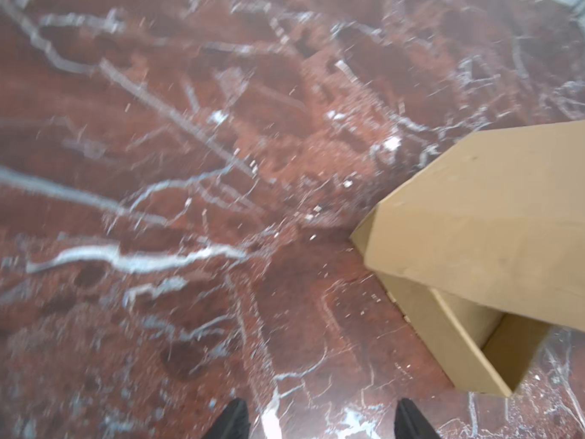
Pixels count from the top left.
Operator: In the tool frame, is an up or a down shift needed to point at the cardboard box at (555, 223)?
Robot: Up
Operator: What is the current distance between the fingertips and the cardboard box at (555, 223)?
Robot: Approx. 4.9 in
